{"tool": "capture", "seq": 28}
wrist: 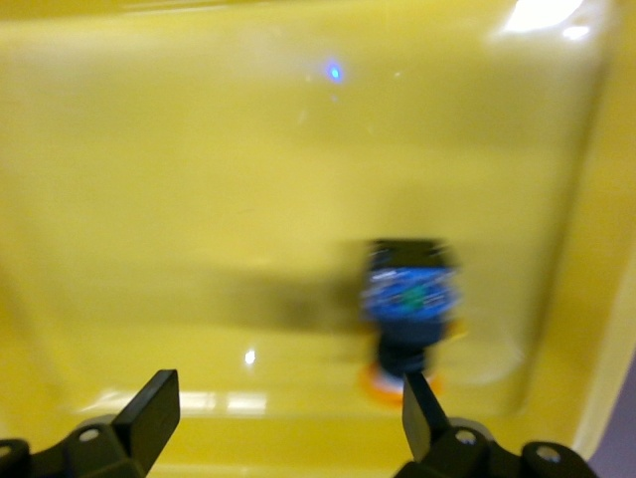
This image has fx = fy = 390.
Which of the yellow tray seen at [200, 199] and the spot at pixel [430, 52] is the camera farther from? The yellow tray seen at [200, 199] is further away.
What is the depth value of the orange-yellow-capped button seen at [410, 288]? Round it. 16 centimetres from the camera.
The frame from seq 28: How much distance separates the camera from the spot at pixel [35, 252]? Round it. That's 19 centimetres.
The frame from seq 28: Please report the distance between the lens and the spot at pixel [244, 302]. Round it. 20 centimetres or so.
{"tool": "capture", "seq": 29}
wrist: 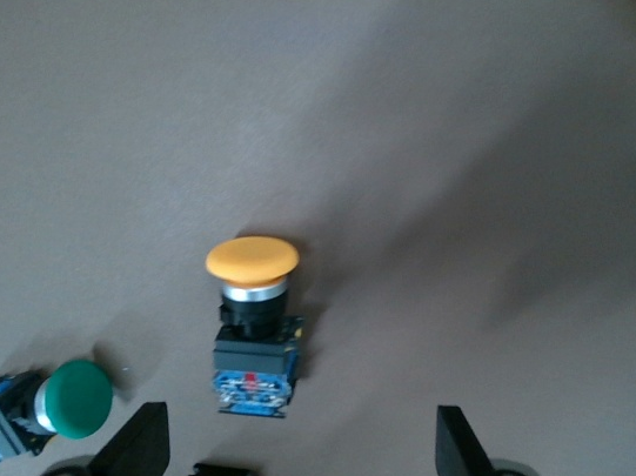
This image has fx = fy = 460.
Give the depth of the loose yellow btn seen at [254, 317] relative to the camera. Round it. Roughly 19 centimetres from the viewpoint.
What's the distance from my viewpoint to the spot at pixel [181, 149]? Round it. Around 21 centimetres.
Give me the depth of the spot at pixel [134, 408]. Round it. Roughly 25 centimetres.
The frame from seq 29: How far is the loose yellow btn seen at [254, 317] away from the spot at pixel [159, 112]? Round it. About 10 centimetres, straight-line.
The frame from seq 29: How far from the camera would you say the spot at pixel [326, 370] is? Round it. Its depth is about 23 centimetres.
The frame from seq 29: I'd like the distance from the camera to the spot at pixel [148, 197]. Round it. I'd estimate 22 centimetres.
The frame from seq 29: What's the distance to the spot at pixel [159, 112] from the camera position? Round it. Maybe 21 centimetres.
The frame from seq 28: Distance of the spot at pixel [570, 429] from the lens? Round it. 19 centimetres.
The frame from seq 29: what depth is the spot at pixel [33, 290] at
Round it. About 24 centimetres from the camera.
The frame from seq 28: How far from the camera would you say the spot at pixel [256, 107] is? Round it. About 16 centimetres.
